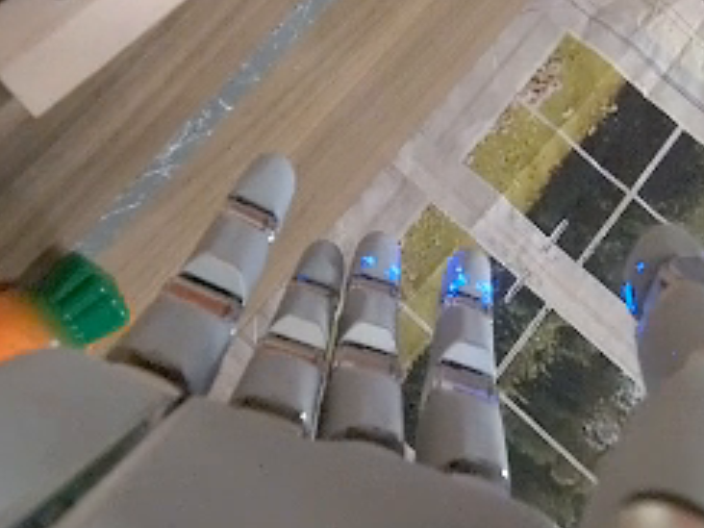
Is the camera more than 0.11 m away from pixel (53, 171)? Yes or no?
Yes
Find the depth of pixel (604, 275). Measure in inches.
Pixel (604, 275) sits about 19.9 in away.
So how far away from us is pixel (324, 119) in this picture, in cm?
That's 37.7 cm.
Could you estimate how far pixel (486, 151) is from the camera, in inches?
Its depth is about 21.1 in.
